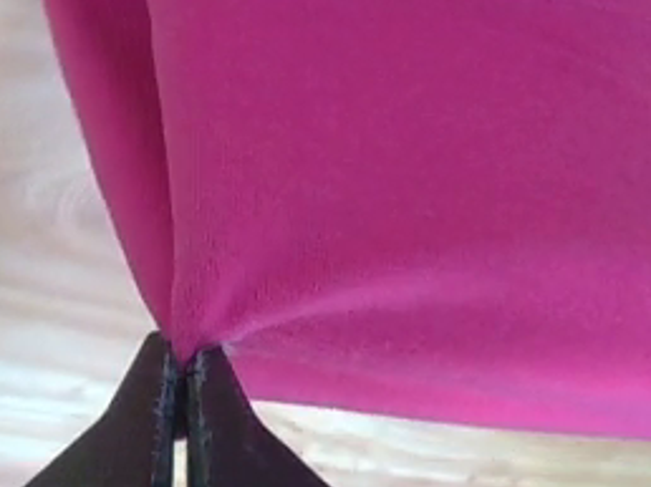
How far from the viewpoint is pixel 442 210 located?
17.2 centimetres

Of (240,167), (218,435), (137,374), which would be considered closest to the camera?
(218,435)

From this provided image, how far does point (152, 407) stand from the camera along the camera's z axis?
10.8 cm

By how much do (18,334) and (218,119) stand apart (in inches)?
8.25

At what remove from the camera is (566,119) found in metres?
0.21

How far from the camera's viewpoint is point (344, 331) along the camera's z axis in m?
0.16

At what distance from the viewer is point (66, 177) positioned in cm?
32.0

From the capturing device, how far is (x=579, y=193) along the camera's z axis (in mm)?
189

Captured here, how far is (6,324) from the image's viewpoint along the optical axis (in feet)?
1.12

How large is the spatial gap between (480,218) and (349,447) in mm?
274

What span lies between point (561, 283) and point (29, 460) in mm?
266

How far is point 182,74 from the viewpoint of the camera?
0.573ft

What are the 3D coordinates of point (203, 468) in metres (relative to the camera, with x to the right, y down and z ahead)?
(-0.012, 0.021, 0.093)

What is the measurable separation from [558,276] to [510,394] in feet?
0.07

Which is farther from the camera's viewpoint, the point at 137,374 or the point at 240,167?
the point at 240,167

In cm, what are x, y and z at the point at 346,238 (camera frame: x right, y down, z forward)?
(0.3, -0.1, 16.0)

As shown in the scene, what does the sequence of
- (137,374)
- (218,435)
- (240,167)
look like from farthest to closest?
1. (240,167)
2. (137,374)
3. (218,435)

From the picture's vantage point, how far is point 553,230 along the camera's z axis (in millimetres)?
179

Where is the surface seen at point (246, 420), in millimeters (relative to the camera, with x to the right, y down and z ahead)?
(-9, 19, 107)

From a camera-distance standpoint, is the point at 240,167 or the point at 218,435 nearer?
the point at 218,435

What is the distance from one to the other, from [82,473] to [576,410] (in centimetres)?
11.8
